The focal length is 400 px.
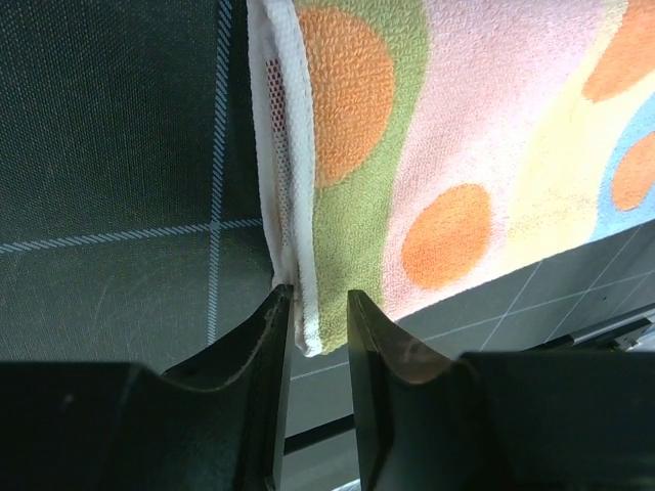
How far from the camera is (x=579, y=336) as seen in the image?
0.421 meters

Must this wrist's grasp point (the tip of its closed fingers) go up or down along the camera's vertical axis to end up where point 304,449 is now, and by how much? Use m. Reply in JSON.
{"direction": "down", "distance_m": 0.125}

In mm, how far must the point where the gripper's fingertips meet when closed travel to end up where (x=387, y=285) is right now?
30

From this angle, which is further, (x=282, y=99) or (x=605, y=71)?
(x=605, y=71)

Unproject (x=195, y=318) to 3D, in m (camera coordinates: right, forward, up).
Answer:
(-0.052, 0.156, -0.028)

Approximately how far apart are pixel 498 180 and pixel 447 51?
63mm

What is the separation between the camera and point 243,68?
0.345 ft

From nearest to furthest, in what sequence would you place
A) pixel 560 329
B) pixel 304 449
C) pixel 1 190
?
pixel 1 190 < pixel 304 449 < pixel 560 329

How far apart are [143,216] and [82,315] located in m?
0.044

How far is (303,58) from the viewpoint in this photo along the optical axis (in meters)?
0.092

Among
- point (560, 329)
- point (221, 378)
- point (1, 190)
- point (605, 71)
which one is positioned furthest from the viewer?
point (560, 329)

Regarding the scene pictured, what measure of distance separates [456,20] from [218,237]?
0.096 m

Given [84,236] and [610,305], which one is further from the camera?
[610,305]

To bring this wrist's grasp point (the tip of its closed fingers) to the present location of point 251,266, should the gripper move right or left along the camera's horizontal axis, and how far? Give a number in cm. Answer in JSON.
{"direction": "left", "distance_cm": 2.6}

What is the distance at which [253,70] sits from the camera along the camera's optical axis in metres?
0.103

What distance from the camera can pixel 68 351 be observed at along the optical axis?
0.457 ft

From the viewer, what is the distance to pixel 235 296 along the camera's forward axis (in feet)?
0.519

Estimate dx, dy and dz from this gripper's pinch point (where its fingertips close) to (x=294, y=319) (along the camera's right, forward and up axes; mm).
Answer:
(-9, -1, -8)

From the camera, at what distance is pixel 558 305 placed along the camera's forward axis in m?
0.330

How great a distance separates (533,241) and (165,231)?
0.164 meters

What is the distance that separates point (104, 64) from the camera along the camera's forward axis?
0.300 feet

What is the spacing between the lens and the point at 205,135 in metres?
0.112

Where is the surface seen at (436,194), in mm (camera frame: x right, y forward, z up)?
(39, 146, 19)

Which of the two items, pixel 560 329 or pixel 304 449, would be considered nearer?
pixel 304 449

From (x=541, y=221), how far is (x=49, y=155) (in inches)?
7.42

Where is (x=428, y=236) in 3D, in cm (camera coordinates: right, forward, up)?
(3.9, 15.8, 0.4)
